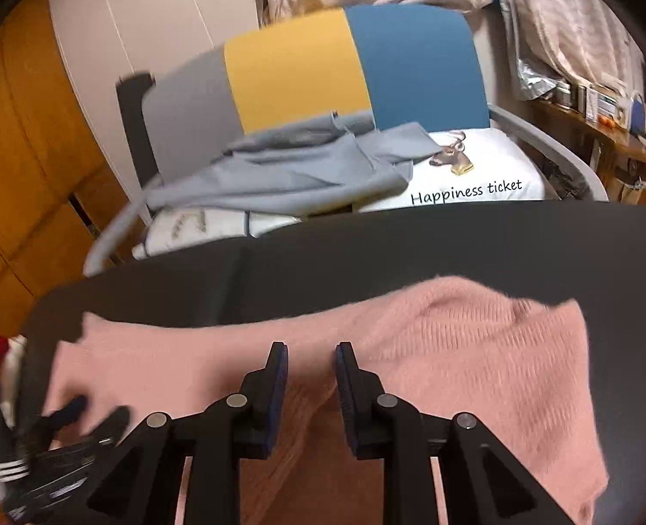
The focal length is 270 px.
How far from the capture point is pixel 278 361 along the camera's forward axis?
98 millimetres

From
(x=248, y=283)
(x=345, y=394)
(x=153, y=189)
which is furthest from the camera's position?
(x=153, y=189)

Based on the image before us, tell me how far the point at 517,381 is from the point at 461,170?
19.74 inches

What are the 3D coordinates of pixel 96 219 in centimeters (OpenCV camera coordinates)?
(-106.1, -22.3, 90.6)

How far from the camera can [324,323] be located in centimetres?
16.2

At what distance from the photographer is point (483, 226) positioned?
26.0 centimetres

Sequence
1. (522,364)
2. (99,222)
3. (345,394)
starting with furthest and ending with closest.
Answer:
(99,222) → (522,364) → (345,394)

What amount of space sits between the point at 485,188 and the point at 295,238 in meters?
0.44

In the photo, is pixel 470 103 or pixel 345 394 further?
pixel 470 103

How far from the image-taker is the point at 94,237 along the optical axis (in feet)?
2.89

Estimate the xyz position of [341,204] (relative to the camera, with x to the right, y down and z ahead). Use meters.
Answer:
(0.039, -0.120, 0.538)

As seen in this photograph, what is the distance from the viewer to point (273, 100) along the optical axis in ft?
2.17

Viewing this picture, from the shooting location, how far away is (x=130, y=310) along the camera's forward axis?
0.982 ft

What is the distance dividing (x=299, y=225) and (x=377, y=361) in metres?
0.22

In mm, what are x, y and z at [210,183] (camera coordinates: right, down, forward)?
(-288, -208, 628)

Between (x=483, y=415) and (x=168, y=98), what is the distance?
1.05 meters

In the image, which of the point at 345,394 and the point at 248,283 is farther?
the point at 248,283

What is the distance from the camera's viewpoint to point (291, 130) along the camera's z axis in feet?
2.00

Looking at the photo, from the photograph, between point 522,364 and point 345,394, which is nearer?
point 345,394

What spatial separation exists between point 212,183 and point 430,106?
25.24 inches

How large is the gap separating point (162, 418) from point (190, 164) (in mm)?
916

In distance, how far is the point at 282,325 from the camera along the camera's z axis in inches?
6.67

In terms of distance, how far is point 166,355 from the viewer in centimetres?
16.5
